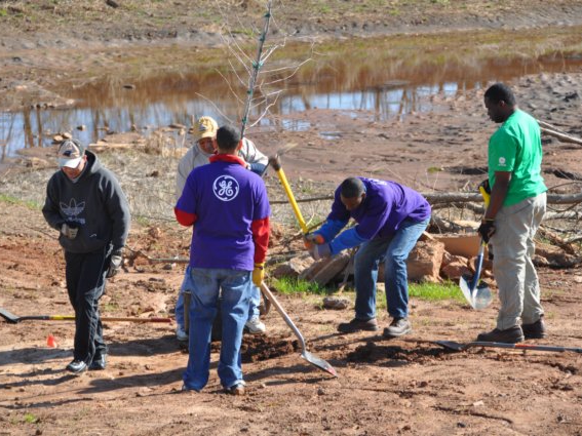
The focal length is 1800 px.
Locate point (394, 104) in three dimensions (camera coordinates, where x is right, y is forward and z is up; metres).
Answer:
(2.51, 43.71, 2.76)

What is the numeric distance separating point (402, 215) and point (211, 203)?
2681 mm

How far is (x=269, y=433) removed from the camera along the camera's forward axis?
1008 cm

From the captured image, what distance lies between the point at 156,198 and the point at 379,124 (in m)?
14.5

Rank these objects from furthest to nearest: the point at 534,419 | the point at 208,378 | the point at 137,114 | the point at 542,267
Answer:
the point at 137,114 → the point at 542,267 → the point at 208,378 → the point at 534,419

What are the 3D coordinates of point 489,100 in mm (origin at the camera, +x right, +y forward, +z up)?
(1348, 12267, 803)

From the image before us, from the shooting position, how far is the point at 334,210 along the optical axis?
13.0 meters

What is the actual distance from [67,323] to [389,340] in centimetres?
325

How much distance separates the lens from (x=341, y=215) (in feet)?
42.5

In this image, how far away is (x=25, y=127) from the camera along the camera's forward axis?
38588 mm

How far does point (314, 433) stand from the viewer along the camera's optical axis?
1002 cm

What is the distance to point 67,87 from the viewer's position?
47411 mm

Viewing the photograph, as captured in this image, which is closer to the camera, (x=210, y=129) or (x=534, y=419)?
(x=534, y=419)

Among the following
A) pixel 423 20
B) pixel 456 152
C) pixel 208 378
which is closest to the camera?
pixel 208 378

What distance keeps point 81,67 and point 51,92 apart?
5.79 meters

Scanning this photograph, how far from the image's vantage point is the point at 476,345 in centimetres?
1279

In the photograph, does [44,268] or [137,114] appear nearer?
[44,268]

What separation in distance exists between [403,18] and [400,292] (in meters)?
52.5

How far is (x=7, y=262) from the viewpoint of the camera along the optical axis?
18751mm

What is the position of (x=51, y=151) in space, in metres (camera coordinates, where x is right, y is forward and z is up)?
(-4.51, 34.02, 1.26)

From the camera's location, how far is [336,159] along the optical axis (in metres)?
33.5

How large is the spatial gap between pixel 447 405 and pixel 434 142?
2568 cm

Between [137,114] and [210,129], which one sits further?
[137,114]
